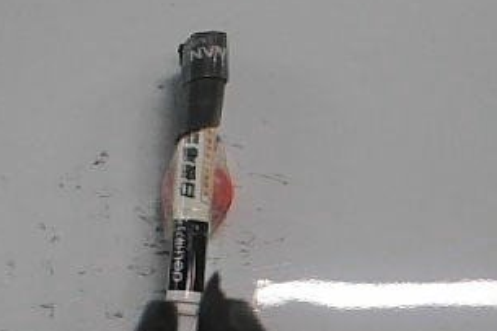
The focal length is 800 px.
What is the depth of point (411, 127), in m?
0.337
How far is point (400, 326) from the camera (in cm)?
32.0
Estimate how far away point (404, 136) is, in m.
0.336
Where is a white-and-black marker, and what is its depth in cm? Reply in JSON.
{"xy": [202, 56], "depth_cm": 31.5}
